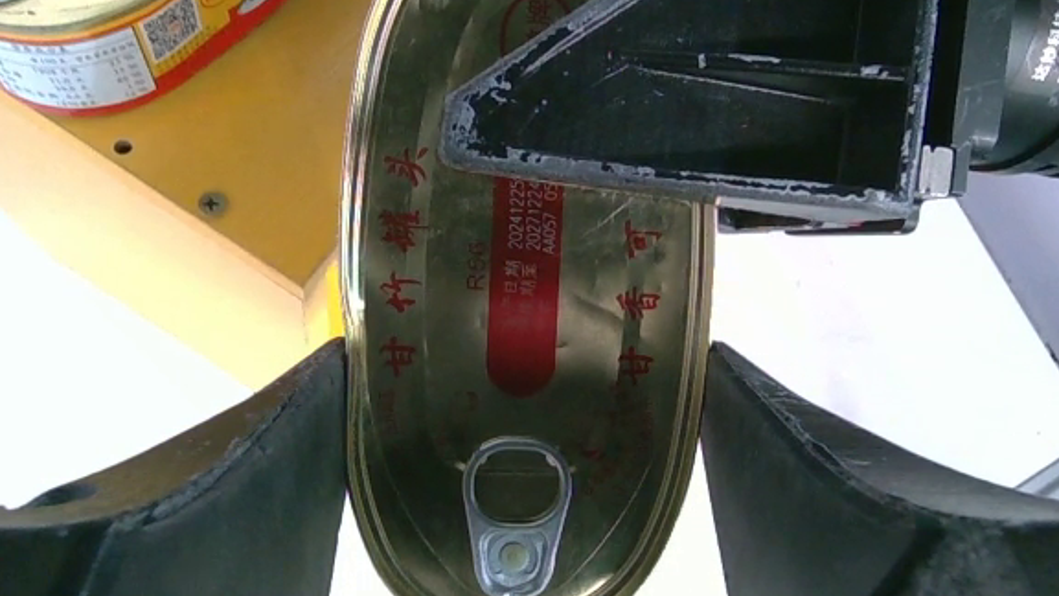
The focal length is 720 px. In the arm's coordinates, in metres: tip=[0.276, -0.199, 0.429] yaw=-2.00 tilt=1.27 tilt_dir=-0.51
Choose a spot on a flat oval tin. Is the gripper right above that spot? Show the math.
Flat oval tin: pixel (524, 379)
Spot straight below the gripper: (528, 357)
Gap right in the image ≈ -0.003 m
Gap up in the image ≈ -0.008 m
Image right, in the arm's axes = (cos(yaw), sin(yaw)) = (cos(-2.00), sin(-2.00)) = (-0.416, -0.909)
Image up, in the arm's axes = (-sin(yaw), cos(yaw)) = (0.909, -0.416)
Move = gap right × image right + gap up × image up = -0.003 × (-0.416, -0.909) + (-0.008) × (0.909, -0.416) = (-0.006, 0.006) m
New position = tip + move = (0.276, -0.199) + (-0.006, 0.006) = (0.270, -0.193) m
Length of the move = √((-0.006)² + 0.006²) = 0.008 m
Lined up (within 0.02 m)? 0.008 < 0.02, so yes
